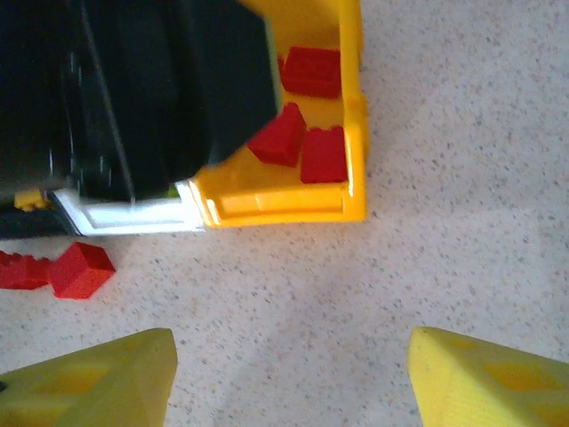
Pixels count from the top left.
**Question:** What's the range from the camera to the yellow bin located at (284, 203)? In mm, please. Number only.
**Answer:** 242

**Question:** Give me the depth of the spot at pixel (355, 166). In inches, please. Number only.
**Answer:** 8.3

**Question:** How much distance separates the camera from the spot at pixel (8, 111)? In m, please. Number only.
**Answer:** 0.077

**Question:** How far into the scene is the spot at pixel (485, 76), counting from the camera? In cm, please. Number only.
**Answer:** 26.4

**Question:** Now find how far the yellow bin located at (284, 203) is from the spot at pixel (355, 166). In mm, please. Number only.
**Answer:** 56

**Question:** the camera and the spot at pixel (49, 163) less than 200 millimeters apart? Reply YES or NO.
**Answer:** YES

